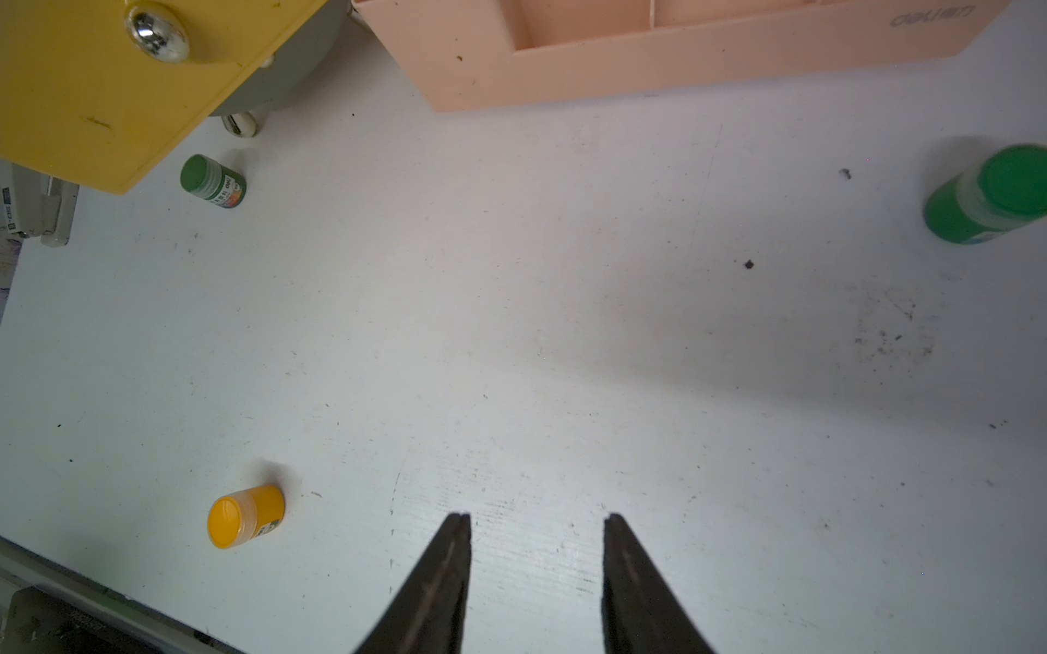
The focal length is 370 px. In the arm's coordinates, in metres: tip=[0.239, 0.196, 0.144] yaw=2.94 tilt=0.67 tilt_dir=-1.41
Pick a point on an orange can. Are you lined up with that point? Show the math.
Orange can: at (245, 516)
Going straight down, the gripper lands at: (590, 449)
Gap right in the image ≈ -0.237 m
Gap up in the image ≈ -0.049 m
Image right, in the arm's axes = (cos(yaw), sin(yaw)) = (cos(2.94), sin(2.94)) = (-0.980, 0.200)
Image up, in the arm's axes = (-sin(yaw), cos(yaw)) = (-0.200, -0.980)
Move = gap right × image right + gap up × image up = -0.237 × (-0.980, 0.200) + (-0.049) × (-0.200, -0.980) = (0.242, 0.001) m
New position = tip + move = (0.239, 0.196) + (0.242, 0.001) = (0.481, 0.197) m
Length of the move = √(0.242² + 0.001²) = 0.242 m
Lined up (within 0.02 m)? 0.242 ≥ 0.02, so no
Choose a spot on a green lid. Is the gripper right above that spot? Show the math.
Green lid: at (194, 171)
Going straight down, the gripper lands at: (590, 449)
Gap right in the image ≈ -0.330 m
Gap up in the image ≈ 0.205 m
Image right, in the arm's axes = (cos(yaw), sin(yaw)) = (cos(2.94), sin(2.94)) = (-0.980, 0.200)
Image up, in the arm's axes = (-sin(yaw), cos(yaw)) = (-0.200, -0.980)
Move = gap right × image right + gap up × image up = -0.330 × (-0.980, 0.200) + 0.205 × (-0.200, -0.980) = (0.282, -0.267) m
New position = tip + move = (0.239, 0.196) + (0.282, -0.267) = (0.521, -0.071) m
Length of the move = √(0.282² + (-0.267)²) = 0.388 m
Lined up (within 0.02 m)? 0.388 ≥ 0.02, so no
